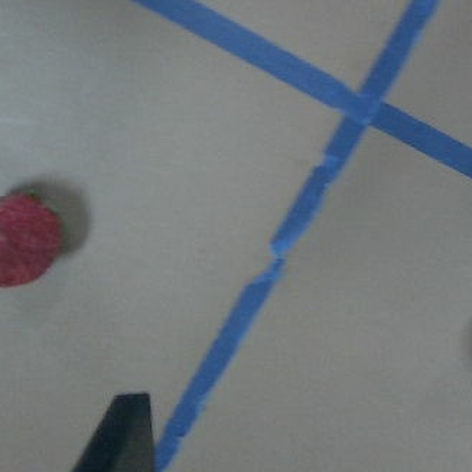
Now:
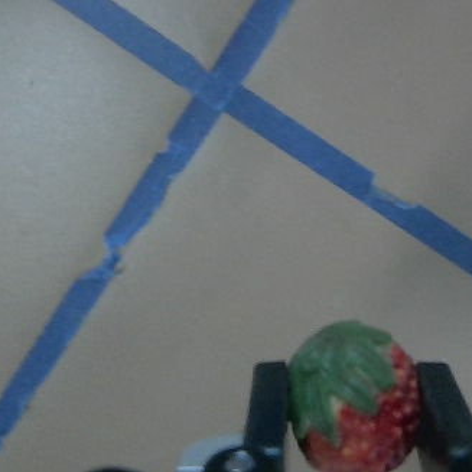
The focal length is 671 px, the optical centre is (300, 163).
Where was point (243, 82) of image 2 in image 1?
[385, 99]
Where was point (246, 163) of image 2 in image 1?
[388, 165]
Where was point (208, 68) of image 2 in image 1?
[355, 90]
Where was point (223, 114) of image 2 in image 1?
[368, 127]
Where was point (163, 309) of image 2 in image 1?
[322, 300]
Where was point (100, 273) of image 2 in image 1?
[267, 276]
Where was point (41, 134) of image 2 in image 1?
[212, 163]
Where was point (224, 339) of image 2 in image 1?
[375, 319]
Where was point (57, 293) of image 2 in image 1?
[229, 300]
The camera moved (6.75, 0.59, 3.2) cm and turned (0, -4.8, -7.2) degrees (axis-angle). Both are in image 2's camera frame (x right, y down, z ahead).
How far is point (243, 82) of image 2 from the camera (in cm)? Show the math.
In image 1: (385, 99)
Lens distortion: small
With the camera's turn undone = (385, 99) rotated by (0, 4.8, 7.2) degrees = (450, 113)
Disparity in x = 450 - 243 = 207 px
Pixels from centre = 450 - 300 = 150 px
Depth = (focal length * move right - pixels from centre * move ahead) / disparity = (671 * 6.75 - 150 * 3.2) / 207 = (4529.25 - 480) / 207 = 4049.25 / 207 = 19.6 cm
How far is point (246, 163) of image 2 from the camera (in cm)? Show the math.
In image 1: (388, 165)
Lens distortion: small
With the camera's turn undone = (388, 165) rotated by (0, 4.8, 7.2) degrees = (445, 180)
Disparity in x = 445 - 246 = 199 px
Pixels from centre = 445 - 300 = 145 px
Depth = (focal length * move right - pixels from centre * move ahead) / disparity = (671 * 6.75 - 145 * 3.2) / 199 = (4529.25 - 464) / 199 = 4065.25 / 199 = 20.4 cm
